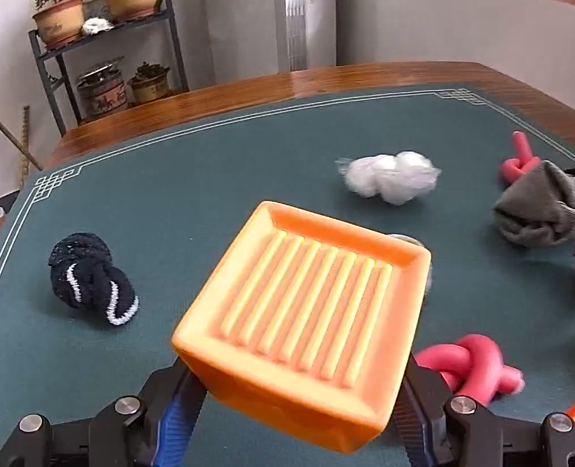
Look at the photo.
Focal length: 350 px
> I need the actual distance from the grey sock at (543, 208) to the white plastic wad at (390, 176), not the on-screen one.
0.123 m
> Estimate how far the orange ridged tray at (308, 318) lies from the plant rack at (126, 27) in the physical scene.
1.420 m
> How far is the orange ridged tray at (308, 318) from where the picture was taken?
0.082 m
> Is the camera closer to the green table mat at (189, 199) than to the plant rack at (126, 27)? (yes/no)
yes
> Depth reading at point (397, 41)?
1.042 m
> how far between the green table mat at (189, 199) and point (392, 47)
1.097 m
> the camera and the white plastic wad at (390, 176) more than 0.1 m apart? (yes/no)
yes
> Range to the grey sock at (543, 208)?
0.204 m
